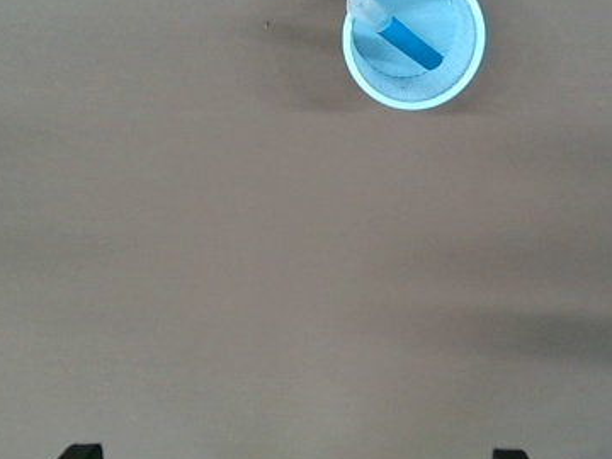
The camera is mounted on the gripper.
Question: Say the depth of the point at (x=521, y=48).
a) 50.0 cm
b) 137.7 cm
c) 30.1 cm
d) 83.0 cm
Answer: a

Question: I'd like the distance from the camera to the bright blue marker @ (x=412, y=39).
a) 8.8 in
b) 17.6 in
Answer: b

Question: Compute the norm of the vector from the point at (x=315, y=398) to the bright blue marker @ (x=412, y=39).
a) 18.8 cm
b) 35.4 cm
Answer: b

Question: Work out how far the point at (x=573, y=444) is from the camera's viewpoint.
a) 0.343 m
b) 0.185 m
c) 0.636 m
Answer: c

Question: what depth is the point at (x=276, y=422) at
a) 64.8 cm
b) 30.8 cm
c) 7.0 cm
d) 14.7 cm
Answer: a

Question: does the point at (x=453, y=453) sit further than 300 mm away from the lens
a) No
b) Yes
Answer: b

